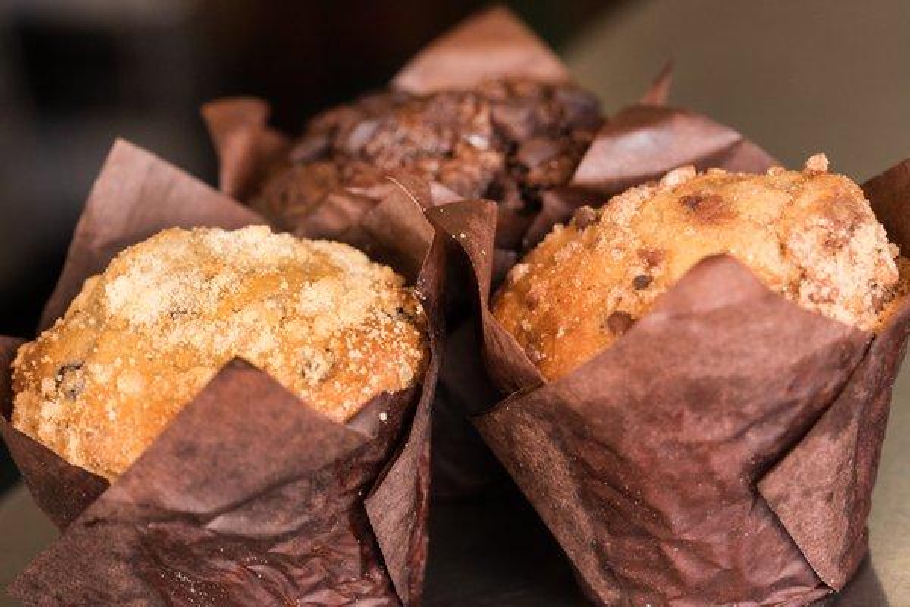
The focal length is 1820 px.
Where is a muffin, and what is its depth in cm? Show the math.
Pixel: (210, 327)
Edge pixels: (12, 381), (413, 293)
Span in the image = sqrt((413 - 12)^2 + (381 - 293)^2) = 411 px
True span ≈ 7.3 cm
Distance = focal length * true span / span in the image = 1820 * 7.3 / 411 = 32.3 cm
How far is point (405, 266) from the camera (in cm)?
35.5
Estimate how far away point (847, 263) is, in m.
0.313
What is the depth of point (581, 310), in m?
0.323
